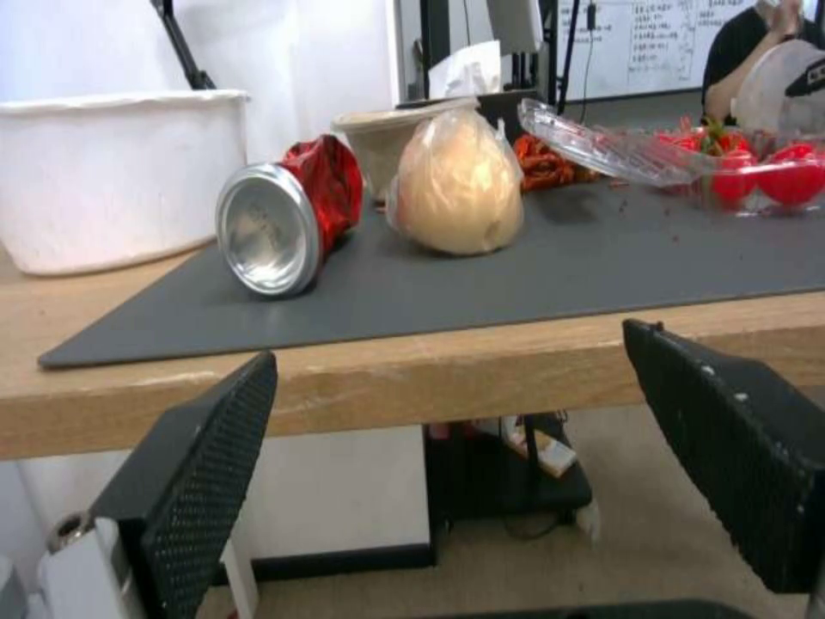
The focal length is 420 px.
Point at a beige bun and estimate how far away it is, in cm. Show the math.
Position in the image: (460, 196)
Edges: (399, 182), (519, 182)
Apparent size = 519 - 399 = 120 px
Physical size ≈ 7.4 cm
Distance = focal length · physical size / apparent size = 420 · 7.4 / 120 = 25.9 cm
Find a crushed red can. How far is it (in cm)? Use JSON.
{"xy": [284, 211], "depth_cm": 20.9}
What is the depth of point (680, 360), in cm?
9.2
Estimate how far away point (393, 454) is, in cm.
99.7
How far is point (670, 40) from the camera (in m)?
2.408
